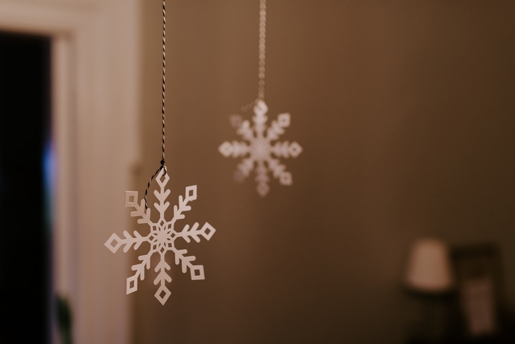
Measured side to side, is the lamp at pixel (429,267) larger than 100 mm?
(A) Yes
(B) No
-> A
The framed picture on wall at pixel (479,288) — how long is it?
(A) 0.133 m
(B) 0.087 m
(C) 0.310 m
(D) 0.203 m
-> C
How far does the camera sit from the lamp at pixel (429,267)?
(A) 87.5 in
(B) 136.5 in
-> A
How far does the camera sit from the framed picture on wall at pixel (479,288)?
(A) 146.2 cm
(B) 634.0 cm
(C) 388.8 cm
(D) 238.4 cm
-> D
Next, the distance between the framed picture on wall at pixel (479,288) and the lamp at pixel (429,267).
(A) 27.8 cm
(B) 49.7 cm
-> A
